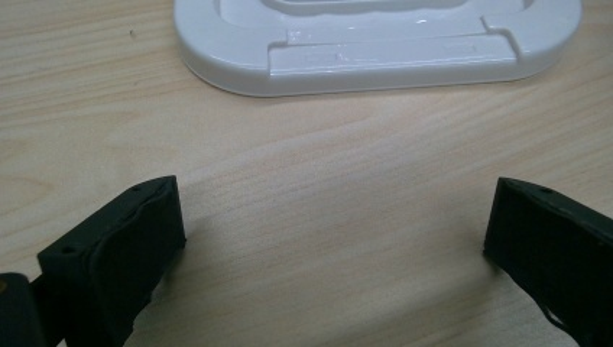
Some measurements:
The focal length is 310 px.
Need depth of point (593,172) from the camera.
4.2 in.

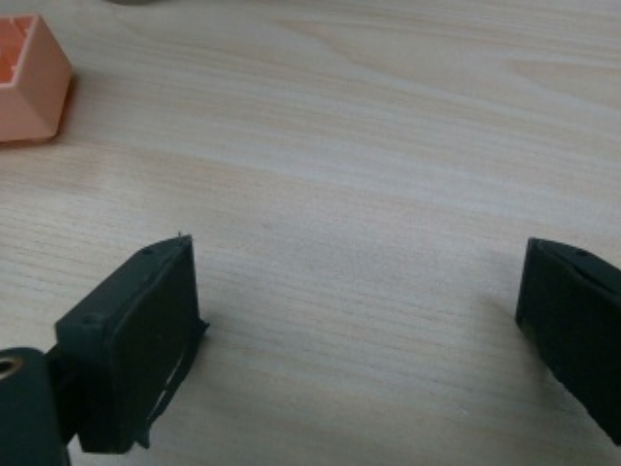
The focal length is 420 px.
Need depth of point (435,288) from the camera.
4.2 in.

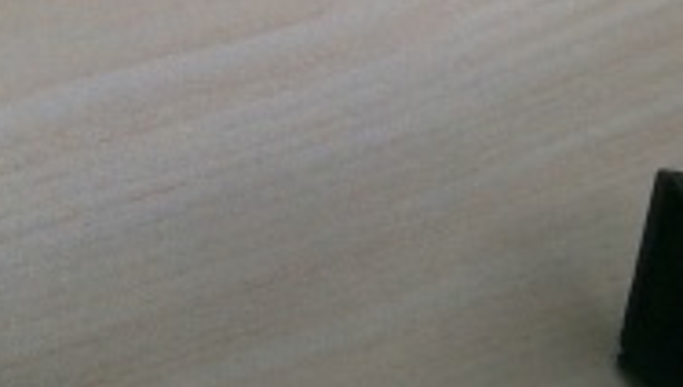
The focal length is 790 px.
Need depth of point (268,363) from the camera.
3.8 in.

